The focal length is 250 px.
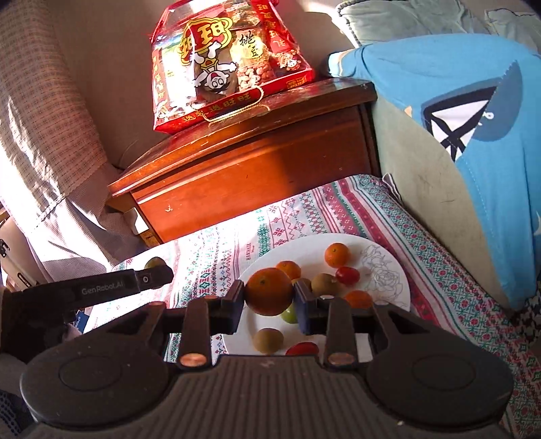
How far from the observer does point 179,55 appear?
0.463 m

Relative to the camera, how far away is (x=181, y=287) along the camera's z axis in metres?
0.362

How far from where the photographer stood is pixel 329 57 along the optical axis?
50.8cm

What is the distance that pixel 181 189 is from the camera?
16.74 inches

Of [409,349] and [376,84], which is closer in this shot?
[409,349]

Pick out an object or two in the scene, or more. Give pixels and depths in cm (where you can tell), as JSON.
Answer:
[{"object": "white plate", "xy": [378, 256], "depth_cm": 26.5}, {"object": "cherry tomato", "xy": [347, 275], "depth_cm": 25.4}, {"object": "green fruit", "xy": [290, 314]}, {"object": "blue cloth", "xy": [473, 134], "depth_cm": 13.9}]

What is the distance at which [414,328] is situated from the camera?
0.067 meters

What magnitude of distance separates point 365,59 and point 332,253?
28.5 centimetres

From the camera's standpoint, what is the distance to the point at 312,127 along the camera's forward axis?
0.367 meters

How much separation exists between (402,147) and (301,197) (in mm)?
187

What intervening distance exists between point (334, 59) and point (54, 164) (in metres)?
0.716

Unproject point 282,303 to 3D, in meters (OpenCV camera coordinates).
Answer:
(0.008, 0.040, 0.128)

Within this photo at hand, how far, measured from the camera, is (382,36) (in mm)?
412

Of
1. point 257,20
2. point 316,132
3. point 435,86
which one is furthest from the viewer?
point 257,20

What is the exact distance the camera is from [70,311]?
0.121 metres

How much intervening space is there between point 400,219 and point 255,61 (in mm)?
430

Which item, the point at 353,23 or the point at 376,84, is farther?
the point at 353,23

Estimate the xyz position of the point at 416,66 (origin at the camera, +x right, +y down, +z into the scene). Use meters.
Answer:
(0.147, -0.159, 0.178)
